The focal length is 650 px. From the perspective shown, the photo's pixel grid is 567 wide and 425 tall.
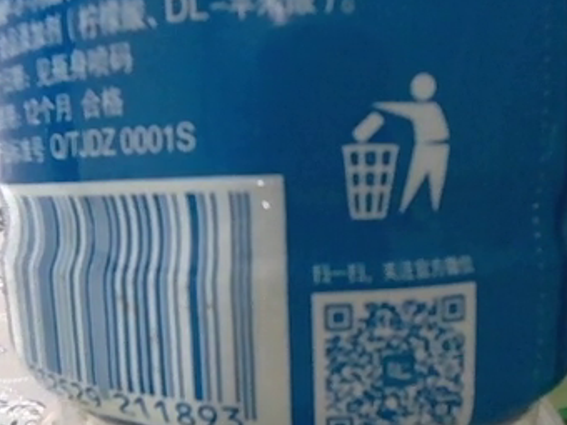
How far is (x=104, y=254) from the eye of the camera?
0.060 metres

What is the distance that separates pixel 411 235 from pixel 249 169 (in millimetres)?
15

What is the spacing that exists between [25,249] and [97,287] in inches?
0.46

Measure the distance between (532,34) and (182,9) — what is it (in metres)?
0.032

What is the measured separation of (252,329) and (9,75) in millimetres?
36

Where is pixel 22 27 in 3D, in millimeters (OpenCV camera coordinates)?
(-25, -18, 64)

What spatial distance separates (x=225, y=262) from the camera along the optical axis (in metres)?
0.056

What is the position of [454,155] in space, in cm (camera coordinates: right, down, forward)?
(1.5, -0.5, 5.8)

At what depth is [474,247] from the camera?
0.196 feet

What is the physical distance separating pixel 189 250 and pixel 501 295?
3.0cm

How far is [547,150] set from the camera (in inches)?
2.51

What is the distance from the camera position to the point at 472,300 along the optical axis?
0.196 feet

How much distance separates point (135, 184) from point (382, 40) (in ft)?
0.081

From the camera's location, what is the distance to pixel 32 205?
0.214 ft

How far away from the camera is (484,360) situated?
0.060 metres

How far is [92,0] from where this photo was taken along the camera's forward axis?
5.9 centimetres

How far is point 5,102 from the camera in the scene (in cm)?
6.8

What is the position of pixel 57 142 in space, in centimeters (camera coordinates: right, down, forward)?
(-2.1, -0.7, 6.2)
